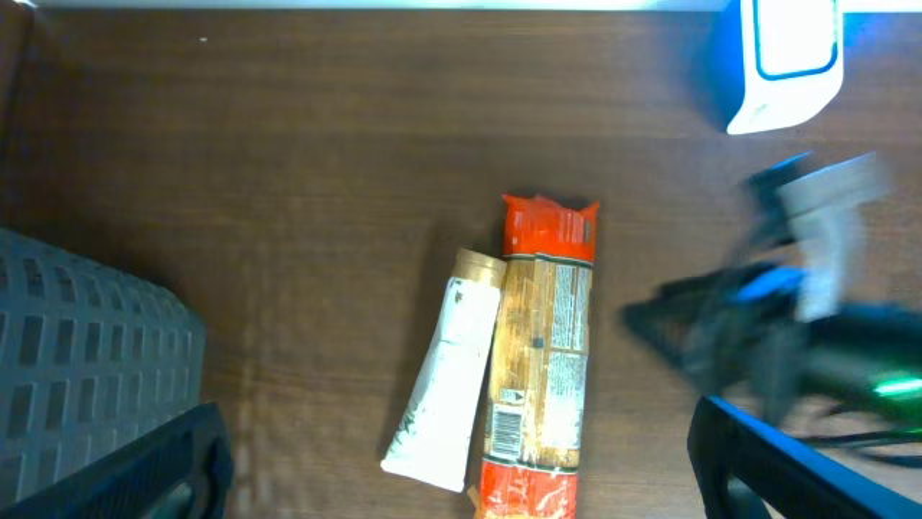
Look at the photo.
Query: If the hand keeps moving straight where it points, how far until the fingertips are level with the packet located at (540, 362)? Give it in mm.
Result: approximately 257 mm
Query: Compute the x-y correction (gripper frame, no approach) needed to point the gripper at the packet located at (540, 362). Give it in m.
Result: right by 0.069 m / down by 0.188 m
